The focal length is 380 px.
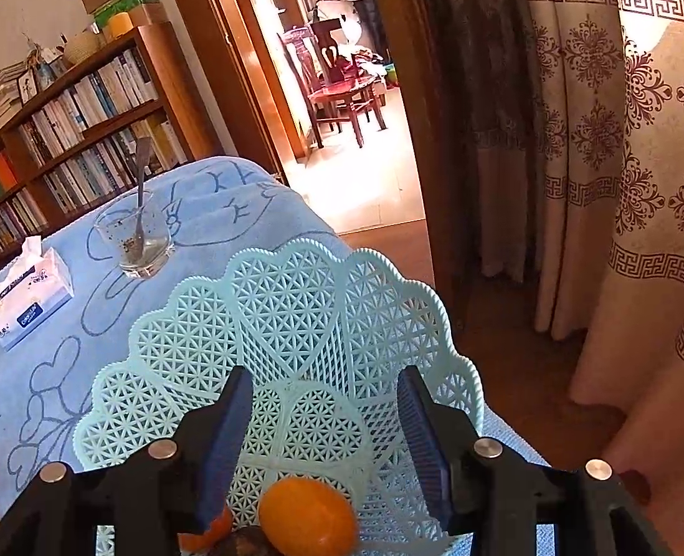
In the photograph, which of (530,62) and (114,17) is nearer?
(530,62)

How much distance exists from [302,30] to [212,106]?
5.511 feet

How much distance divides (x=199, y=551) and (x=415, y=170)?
214.1 cm

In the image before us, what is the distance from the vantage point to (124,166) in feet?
4.022

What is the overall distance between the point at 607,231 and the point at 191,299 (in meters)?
0.799

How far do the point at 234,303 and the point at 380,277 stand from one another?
0.320 feet

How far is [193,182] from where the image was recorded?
467mm

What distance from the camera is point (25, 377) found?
28.8cm

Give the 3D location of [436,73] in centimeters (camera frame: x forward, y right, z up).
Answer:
(67.3, 19.3, 40.8)

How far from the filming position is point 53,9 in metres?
0.820

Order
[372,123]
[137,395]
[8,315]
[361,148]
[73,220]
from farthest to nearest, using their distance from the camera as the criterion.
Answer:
1. [372,123]
2. [361,148]
3. [73,220]
4. [8,315]
5. [137,395]

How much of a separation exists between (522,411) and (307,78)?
8.478 ft

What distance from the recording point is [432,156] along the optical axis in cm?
63.8

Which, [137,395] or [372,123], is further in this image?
[372,123]

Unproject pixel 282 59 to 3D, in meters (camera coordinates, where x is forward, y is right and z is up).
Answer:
(2.275, -0.385, 1.481)

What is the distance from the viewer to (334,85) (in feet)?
8.745

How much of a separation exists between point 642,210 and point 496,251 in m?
0.656

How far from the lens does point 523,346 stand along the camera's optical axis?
931mm

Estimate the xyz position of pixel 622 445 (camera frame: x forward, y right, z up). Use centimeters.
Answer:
(54.2, 54.9, -32.1)

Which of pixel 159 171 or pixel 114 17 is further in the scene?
pixel 159 171

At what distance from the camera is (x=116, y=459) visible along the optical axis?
17.7 centimetres

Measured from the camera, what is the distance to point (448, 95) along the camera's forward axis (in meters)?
0.774

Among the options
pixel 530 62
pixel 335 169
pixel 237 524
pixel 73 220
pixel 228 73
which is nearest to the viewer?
pixel 237 524
